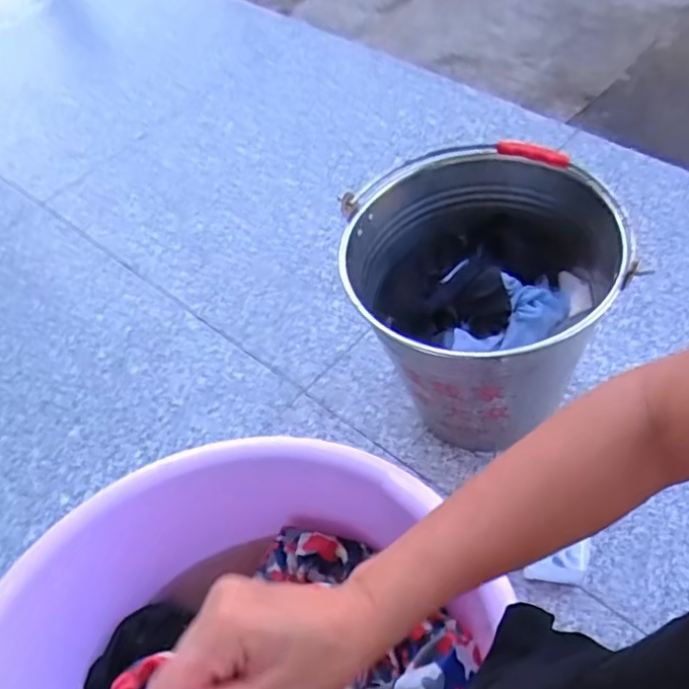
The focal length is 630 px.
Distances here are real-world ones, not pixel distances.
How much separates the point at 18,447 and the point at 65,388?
115mm

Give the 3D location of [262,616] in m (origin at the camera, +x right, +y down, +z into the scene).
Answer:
(-0.036, 0.122, 0.276)

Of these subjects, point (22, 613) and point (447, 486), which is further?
point (447, 486)

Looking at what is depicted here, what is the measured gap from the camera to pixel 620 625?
69.0 cm

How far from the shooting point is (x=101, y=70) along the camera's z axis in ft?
5.330

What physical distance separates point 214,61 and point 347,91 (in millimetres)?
354

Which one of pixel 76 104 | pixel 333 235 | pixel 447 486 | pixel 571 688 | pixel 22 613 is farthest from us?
pixel 76 104

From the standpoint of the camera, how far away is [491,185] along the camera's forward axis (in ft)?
2.729

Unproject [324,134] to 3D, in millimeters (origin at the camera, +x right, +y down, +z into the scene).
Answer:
(-29, -414, 1362)

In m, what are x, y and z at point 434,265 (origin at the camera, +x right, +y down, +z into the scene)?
(0.121, -0.100, 0.840)

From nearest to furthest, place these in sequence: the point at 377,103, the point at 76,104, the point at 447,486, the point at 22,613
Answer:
the point at 22,613, the point at 447,486, the point at 377,103, the point at 76,104

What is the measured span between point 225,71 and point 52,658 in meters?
1.277

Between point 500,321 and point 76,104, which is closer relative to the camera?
point 500,321

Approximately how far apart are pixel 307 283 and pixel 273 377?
0.192 metres

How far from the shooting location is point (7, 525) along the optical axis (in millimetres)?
949

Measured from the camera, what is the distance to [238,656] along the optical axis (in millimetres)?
270

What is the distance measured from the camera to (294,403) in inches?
38.84

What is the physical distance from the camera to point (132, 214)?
132.2 cm

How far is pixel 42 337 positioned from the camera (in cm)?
118.1

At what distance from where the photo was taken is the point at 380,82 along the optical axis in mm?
1424

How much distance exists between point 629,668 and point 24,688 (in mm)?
626

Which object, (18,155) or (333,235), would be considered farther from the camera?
(18,155)

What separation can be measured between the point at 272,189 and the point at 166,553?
2.484 ft
